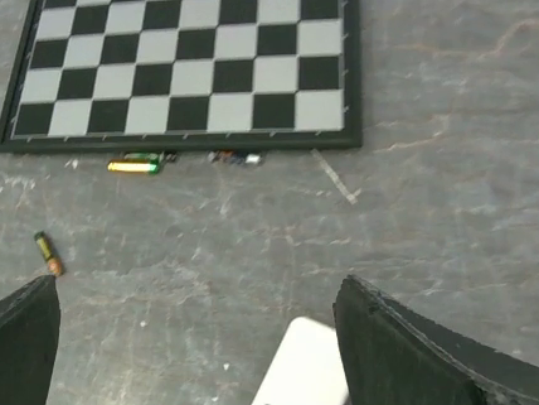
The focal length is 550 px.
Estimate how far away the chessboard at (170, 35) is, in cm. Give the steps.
Actual size: about 31.1 cm
Edges: (23, 35), (358, 35)
Size in the image = 358 - 23 = 335 px
Distance from the camera = focal length * actual size / size in the image = 550 * 31.1 / 335 = 51.1 cm
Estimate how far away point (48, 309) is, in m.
0.138
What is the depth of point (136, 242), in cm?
44.3
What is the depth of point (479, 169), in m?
0.410
